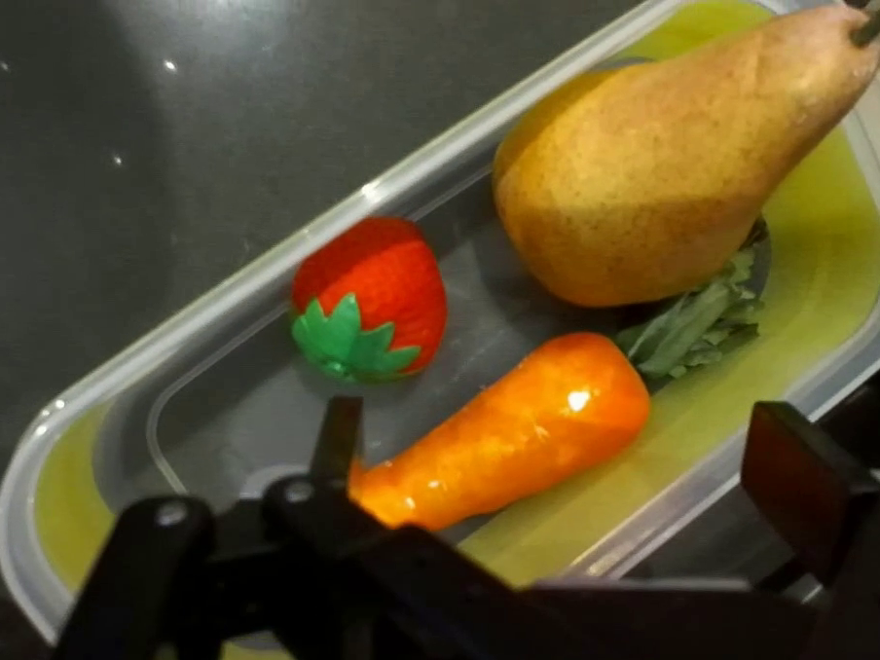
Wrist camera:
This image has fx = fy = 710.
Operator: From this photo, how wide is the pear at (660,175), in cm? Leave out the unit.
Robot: 5.1
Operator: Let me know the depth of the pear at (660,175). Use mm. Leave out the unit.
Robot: 160
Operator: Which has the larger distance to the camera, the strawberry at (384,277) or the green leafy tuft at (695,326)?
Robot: green leafy tuft
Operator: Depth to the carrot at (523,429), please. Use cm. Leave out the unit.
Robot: 19.7
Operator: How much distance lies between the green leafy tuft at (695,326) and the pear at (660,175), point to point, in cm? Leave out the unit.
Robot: 7.3
